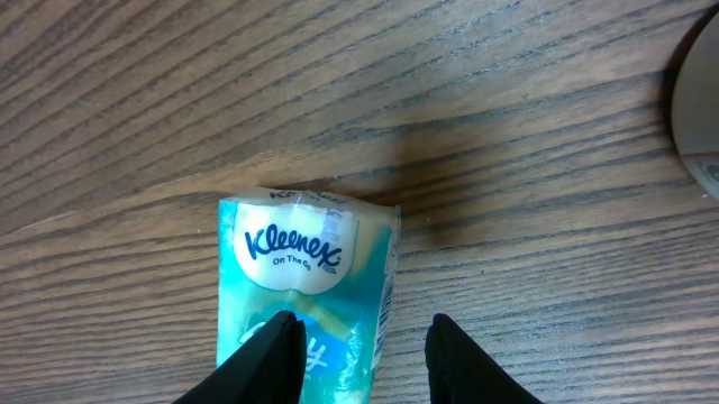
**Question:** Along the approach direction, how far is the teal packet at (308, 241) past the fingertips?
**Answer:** 0.5 inches

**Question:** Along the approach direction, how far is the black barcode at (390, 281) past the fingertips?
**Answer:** 0.7 inches

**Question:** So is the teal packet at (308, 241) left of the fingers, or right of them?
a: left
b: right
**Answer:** a

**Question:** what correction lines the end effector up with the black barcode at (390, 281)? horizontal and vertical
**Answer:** Right 0.4 inches and up 0.1 inches

